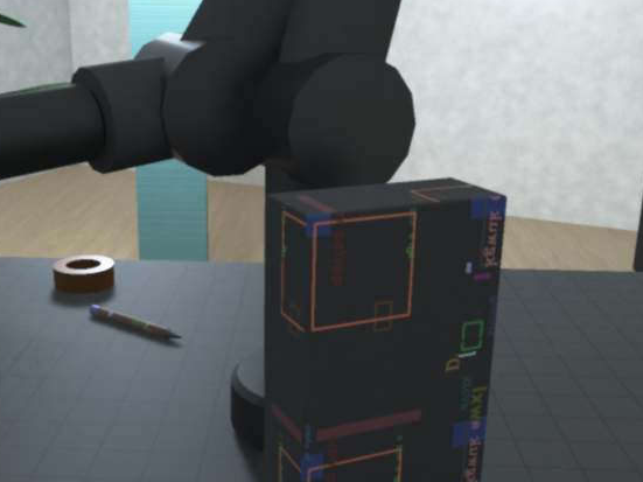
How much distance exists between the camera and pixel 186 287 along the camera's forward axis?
743mm

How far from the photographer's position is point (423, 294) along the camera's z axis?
358mm

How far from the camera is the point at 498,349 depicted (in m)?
0.632

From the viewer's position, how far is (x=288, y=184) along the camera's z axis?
44.5cm

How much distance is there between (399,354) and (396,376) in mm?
10

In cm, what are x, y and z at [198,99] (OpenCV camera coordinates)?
(-6.4, -7.4, 43.2)

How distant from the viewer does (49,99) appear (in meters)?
0.404

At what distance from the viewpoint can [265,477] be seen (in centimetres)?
39.4

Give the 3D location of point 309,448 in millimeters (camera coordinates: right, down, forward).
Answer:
(-5, 88, 352)

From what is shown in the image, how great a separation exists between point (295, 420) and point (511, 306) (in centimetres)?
40.8

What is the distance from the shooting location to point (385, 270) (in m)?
0.346

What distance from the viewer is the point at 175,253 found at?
2.353 metres

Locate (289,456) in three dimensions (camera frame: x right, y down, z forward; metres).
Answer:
(-0.014, 0.095, 0.363)

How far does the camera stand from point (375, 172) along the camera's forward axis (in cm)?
43.8
